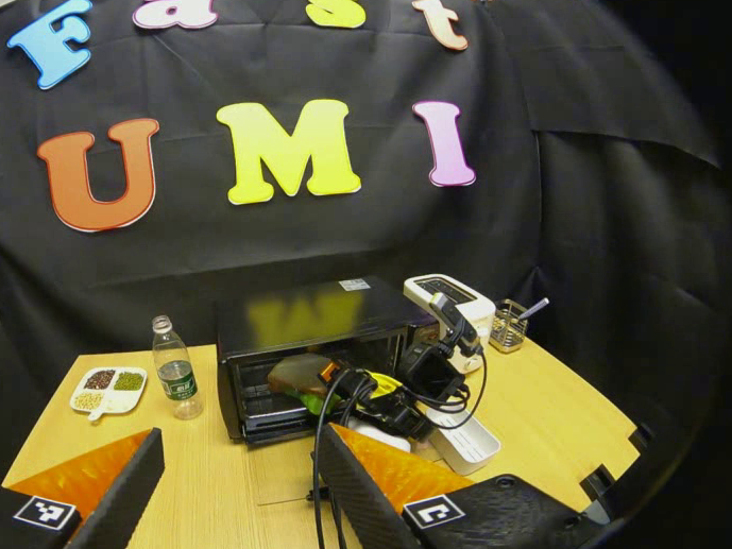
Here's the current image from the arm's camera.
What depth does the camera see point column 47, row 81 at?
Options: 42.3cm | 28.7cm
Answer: 42.3cm
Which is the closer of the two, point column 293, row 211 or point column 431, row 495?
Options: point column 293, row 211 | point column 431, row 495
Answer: point column 431, row 495
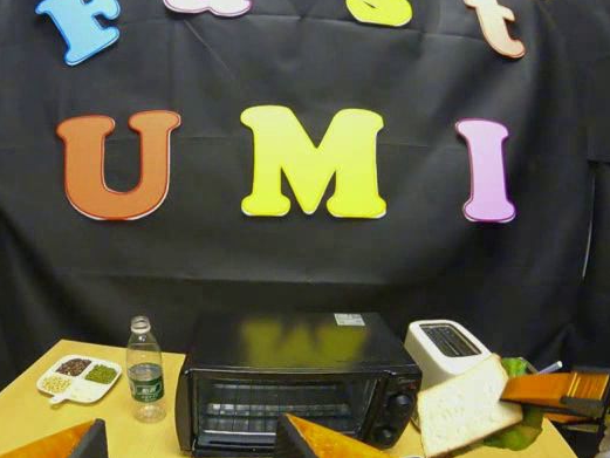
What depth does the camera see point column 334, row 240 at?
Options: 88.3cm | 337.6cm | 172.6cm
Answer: 88.3cm
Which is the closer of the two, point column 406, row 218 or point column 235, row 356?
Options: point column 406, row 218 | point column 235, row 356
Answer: point column 235, row 356
